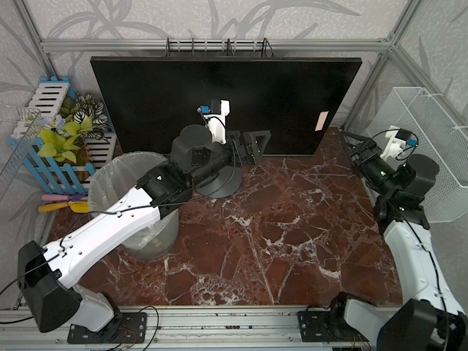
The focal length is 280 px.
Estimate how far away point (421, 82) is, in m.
0.825
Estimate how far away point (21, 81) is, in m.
0.902
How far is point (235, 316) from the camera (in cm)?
78.0
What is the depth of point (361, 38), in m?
0.973
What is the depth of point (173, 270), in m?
0.852
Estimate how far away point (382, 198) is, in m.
0.609
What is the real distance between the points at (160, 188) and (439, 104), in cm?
78.4
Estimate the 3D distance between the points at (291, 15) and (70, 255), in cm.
91.4
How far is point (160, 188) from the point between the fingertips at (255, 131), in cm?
26.7
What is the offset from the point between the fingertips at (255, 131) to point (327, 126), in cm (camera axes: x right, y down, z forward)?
23.4, -2.5, 15.1
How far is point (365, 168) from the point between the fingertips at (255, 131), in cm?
28.0
